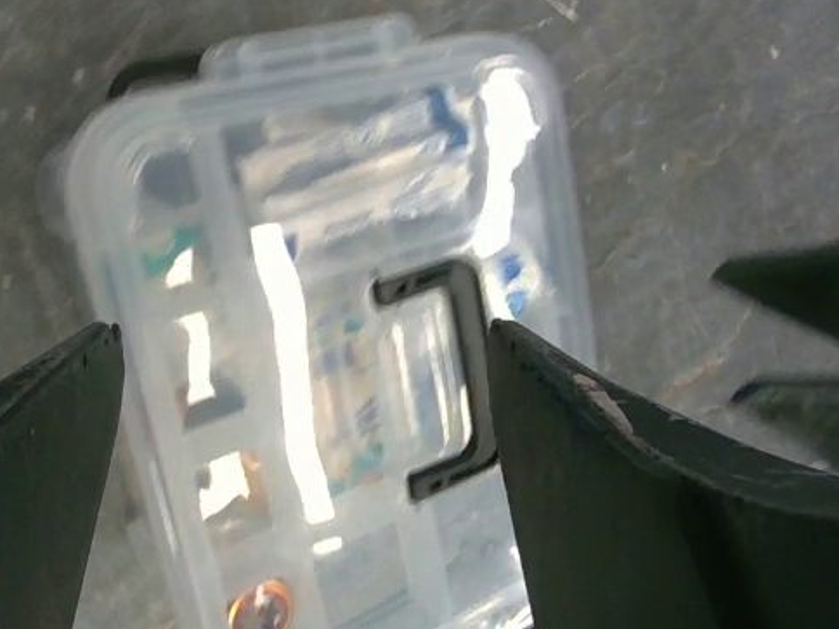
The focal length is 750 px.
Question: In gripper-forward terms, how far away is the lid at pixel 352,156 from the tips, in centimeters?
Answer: 9 centimeters along the approach axis.

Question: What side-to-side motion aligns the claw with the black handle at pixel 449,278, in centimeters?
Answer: Around 5 centimeters right.

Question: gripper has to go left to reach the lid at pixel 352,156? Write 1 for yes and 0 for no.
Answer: 0

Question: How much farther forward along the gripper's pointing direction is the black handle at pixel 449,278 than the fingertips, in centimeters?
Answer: About 7 centimeters.

